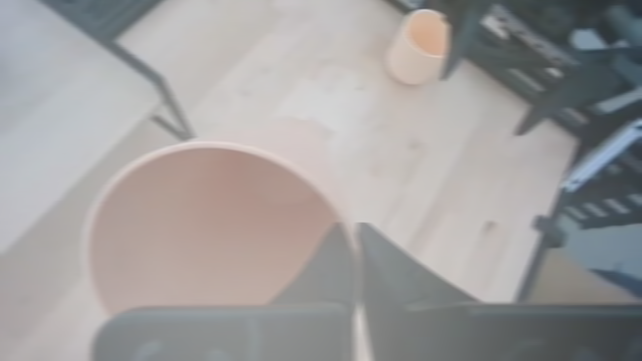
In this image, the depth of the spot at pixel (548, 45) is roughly 295 mm.
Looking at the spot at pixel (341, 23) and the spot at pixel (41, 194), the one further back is the spot at pixel (341, 23).
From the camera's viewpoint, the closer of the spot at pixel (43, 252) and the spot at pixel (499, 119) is the spot at pixel (43, 252).
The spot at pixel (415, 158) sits 528 mm from the camera.
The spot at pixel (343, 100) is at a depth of 530 mm.
